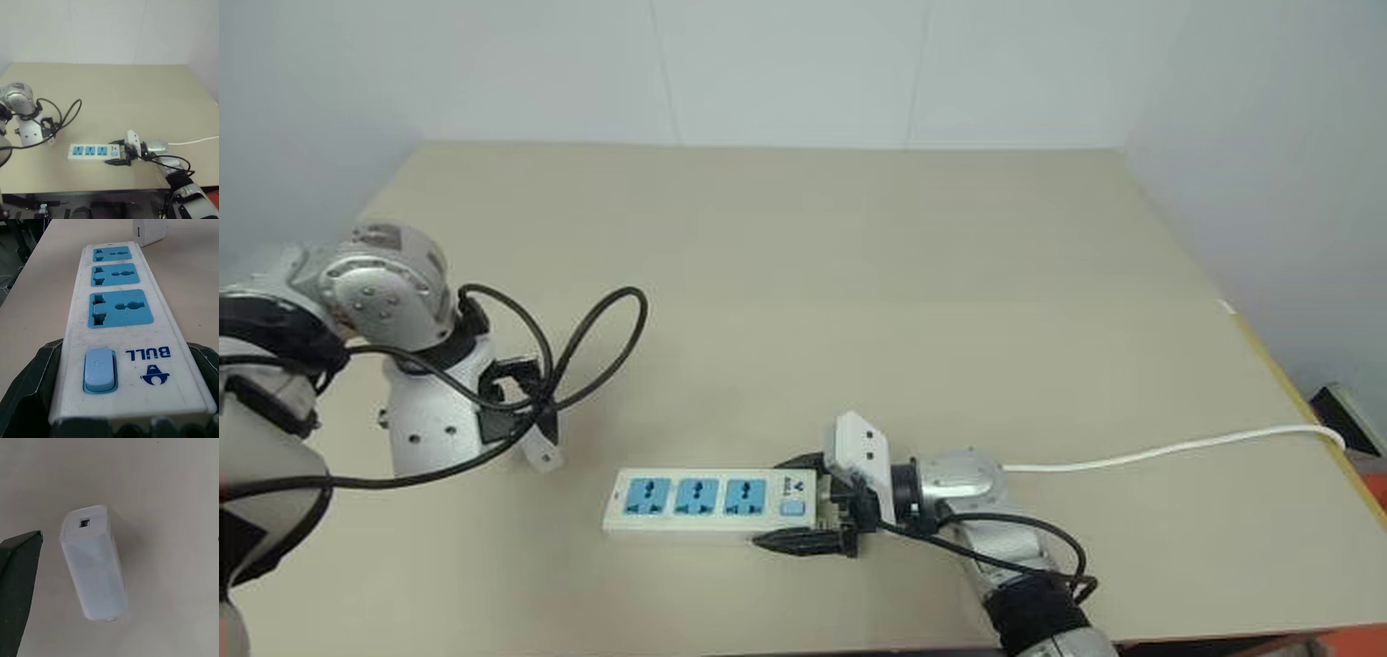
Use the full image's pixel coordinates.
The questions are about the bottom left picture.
Query: Could you tell me the width of the charger near (91,562)? I need it in millimeters.
Result: About 23mm.
Query: How much does the charger near (91,562) measure along its longest side? I need it in millimeters.
Result: About 58mm.
Query: Give me the depth of the charger near (91,562). I need it in millimeters.
Result: About 122mm.
